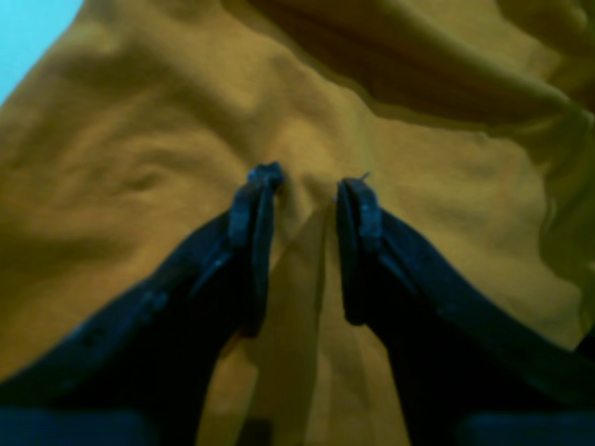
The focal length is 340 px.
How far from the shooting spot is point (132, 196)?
0.349 feet

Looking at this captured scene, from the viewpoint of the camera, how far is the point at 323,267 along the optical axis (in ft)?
0.404

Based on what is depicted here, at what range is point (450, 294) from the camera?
64 millimetres

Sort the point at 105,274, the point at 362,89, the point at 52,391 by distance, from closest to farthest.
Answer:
the point at 52,391, the point at 105,274, the point at 362,89

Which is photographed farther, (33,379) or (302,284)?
(302,284)

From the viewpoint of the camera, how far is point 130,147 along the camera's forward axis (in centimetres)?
10.5

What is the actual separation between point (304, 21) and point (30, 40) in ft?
0.295

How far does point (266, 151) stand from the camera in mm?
123

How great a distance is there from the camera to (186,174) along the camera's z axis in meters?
0.113

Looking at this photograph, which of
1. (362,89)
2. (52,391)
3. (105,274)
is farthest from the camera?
(362,89)

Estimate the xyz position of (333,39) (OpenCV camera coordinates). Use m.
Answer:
(0.015, -0.075, 0.137)

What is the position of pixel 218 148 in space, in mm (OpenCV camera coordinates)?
(-27, -25, 116)

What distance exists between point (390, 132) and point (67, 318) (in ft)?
0.463

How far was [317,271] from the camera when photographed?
12.2 centimetres

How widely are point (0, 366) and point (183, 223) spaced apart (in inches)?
2.37

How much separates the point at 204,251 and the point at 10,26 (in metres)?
0.085

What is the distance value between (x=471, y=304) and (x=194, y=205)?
3.39 inches

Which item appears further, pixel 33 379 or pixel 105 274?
pixel 105 274

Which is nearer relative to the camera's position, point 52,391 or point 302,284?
point 52,391

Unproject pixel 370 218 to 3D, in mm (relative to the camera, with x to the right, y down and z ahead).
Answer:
(18, -1, 82)

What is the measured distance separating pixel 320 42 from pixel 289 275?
0.094m

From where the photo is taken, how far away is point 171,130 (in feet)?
0.362

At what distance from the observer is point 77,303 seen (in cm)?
9.7
